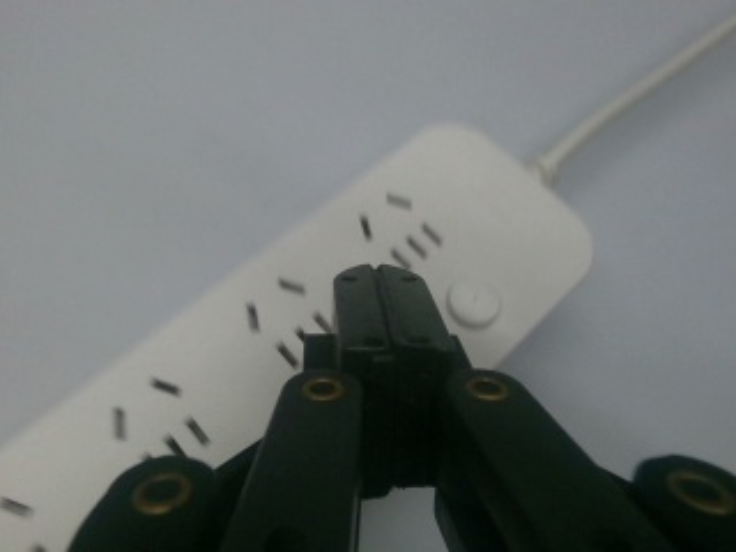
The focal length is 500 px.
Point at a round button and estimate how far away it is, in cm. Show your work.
Location: (472, 297)
Edge pixels: (447, 305), (500, 305)
Size in the image = 500 - 447 = 53 px
Physical size ≈ 1.5 cm
Distance = focal length · physical size / size in the image = 500 · 1.5 / 53 = 14.2 cm
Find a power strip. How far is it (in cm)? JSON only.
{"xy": [449, 215], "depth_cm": 14.8}
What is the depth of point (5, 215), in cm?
17.6
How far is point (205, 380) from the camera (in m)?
0.127
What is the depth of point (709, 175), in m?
0.196
